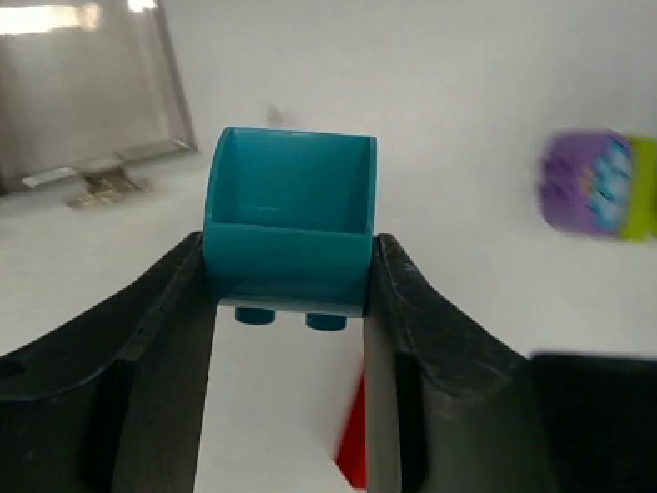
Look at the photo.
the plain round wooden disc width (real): not in the image
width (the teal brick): 3.5 centimetres
